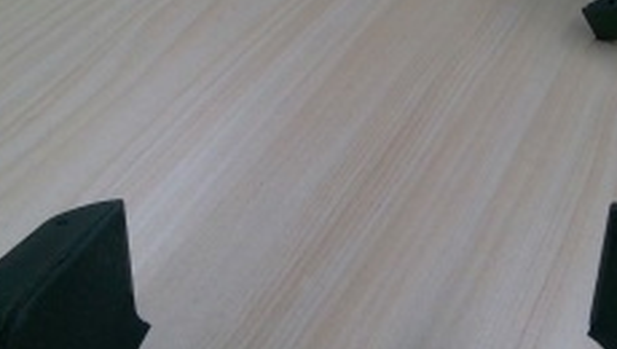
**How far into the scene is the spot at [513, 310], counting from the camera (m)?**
The camera sees the spot at [513, 310] at a depth of 0.186 meters.

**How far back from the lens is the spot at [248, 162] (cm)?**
Along the camera's viewing axis, the spot at [248, 162] is 21.5 centimeters out.

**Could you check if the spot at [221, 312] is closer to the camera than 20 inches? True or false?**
True.

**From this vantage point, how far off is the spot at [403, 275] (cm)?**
The spot at [403, 275] lies at roughly 19.1 centimeters from the camera.

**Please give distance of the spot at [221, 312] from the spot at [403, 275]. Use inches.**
Taking depth into account, the spot at [221, 312] and the spot at [403, 275] are 2.4 inches apart.

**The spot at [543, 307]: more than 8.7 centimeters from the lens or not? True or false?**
True.

